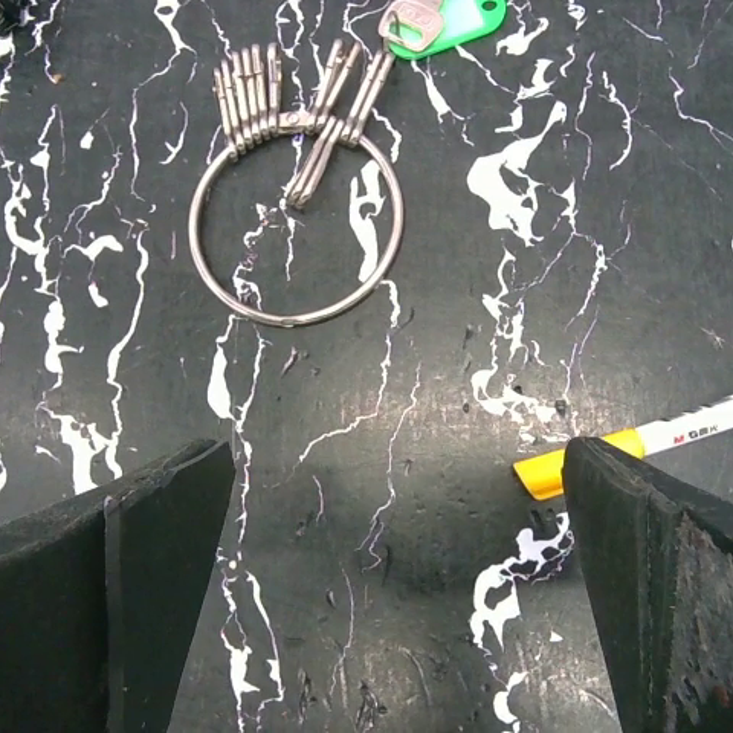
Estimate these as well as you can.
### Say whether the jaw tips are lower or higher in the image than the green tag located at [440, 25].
The jaw tips are lower in the image.

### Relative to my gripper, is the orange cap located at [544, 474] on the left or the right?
That's right.

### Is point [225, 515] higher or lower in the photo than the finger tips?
Point [225, 515] is lower in the photo.

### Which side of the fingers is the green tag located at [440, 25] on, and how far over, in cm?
Probably 2.3 centimeters to the right.

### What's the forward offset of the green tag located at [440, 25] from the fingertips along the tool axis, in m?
Still 0.175 meters.

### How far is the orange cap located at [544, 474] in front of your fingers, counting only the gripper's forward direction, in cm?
The orange cap located at [544, 474]: 1.7 centimeters.

